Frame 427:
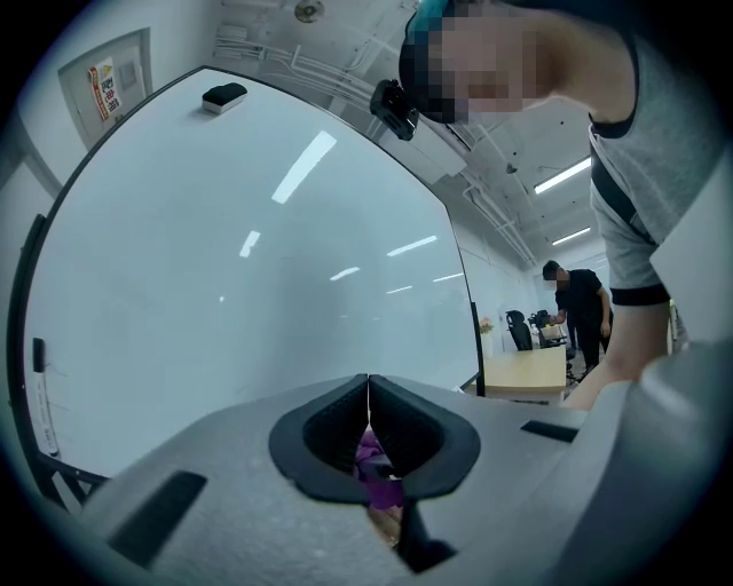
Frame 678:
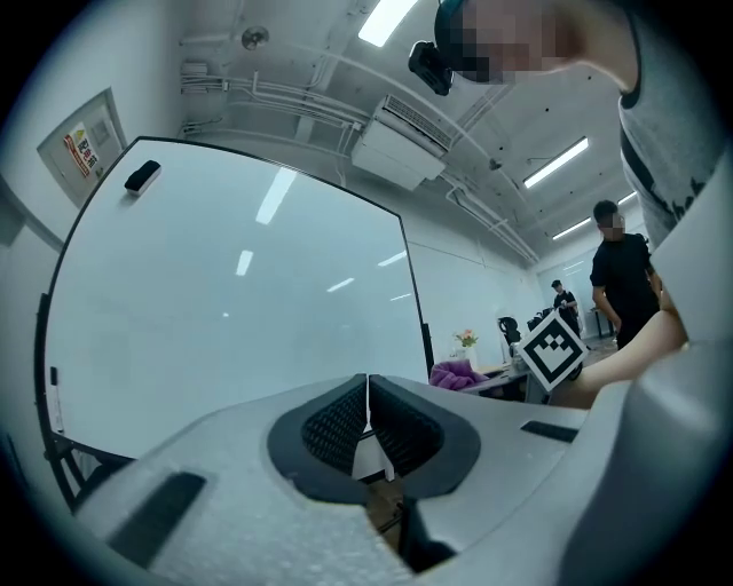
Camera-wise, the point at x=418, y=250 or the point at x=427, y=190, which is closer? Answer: The point at x=418, y=250.
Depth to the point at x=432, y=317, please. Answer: 70.1 inches.
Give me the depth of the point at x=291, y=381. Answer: 13.9 inches.
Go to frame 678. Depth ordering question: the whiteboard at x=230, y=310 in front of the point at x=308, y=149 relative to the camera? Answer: Yep.
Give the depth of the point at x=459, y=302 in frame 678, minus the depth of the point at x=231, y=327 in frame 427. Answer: 74.5 inches.
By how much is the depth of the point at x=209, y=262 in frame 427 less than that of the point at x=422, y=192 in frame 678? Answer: 90.1 inches.
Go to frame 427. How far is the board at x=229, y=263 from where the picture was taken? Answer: 7.5 inches.
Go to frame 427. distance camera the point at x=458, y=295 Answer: 25.7 inches.
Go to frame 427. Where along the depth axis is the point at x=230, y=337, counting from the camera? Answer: 6.8 inches.
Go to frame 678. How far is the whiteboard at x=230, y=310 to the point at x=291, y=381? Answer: 8.3 inches.
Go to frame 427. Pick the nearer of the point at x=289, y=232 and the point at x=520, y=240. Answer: The point at x=289, y=232.
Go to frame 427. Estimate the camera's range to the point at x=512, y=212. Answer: 135.5 inches.
